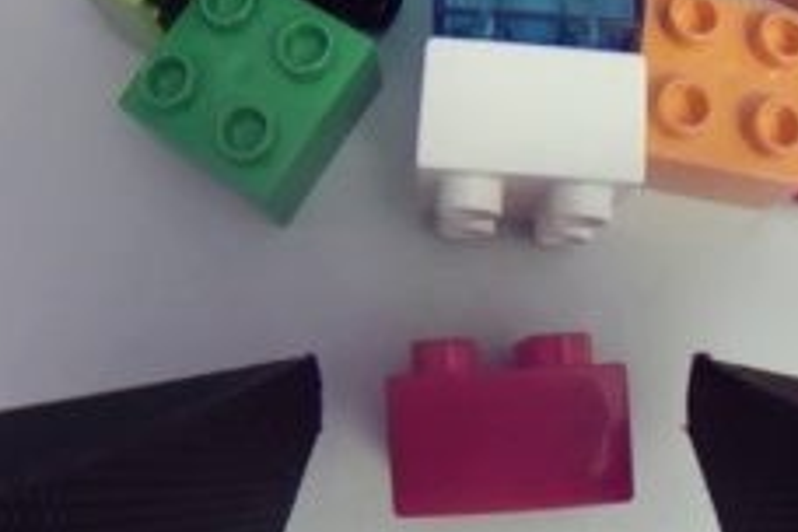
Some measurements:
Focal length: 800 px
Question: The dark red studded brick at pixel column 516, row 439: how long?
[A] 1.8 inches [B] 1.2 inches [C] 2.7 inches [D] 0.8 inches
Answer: B

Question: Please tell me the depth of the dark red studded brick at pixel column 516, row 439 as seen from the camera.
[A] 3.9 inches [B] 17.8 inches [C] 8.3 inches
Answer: A

